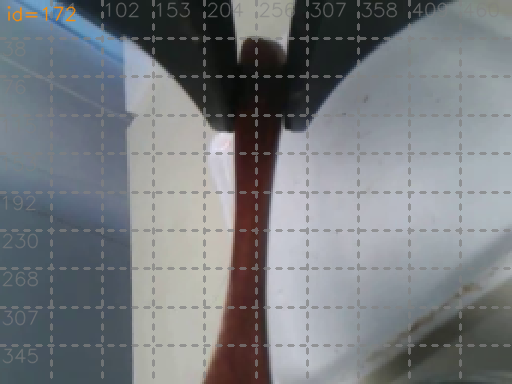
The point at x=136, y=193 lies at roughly 53 centimeters from the camera.
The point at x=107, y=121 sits 110 centimeters from the camera.
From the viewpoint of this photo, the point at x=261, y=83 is 11 centimeters away.
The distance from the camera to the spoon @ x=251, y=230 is 10 centimeters.
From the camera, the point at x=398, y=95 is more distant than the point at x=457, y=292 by 7 centimeters.
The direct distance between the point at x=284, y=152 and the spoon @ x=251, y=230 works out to 19 centimeters.
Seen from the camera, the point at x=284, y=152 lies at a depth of 28 centimeters.
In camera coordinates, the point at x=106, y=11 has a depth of 6 centimeters.
